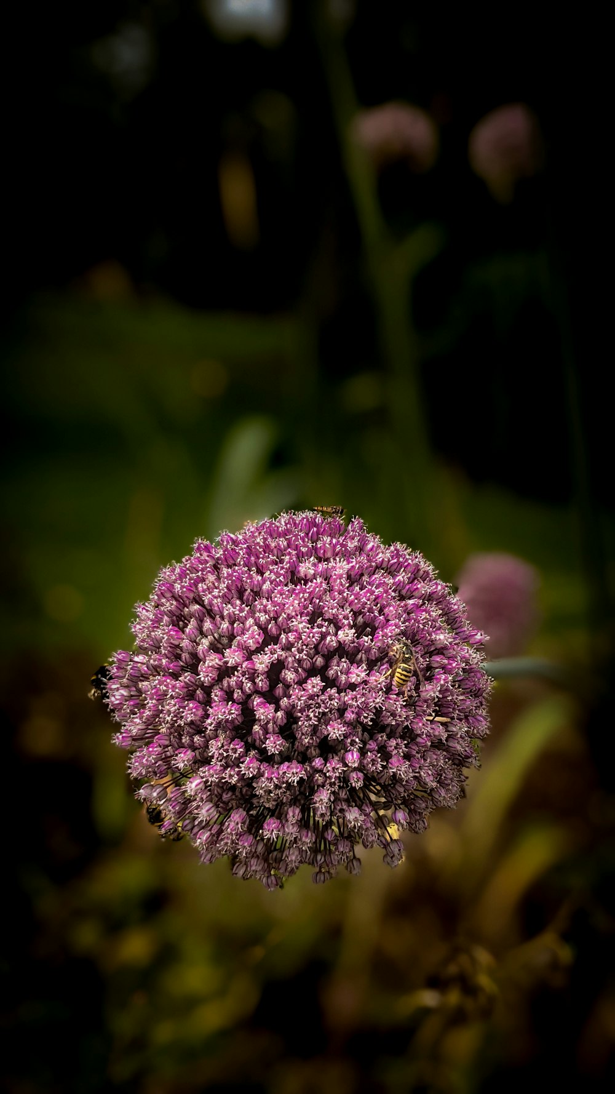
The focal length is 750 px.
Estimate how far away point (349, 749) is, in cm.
18.6
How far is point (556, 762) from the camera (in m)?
0.530
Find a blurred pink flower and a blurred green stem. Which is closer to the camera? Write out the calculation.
Blurred pink flower: pixel (500, 601), depth ≈ 37.4 cm
Blurred green stem: pixel (387, 298), depth ≈ 42.9 cm
Compare the depths: 37.4 < 42.9
Answer: blurred pink flower
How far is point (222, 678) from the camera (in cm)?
19.8
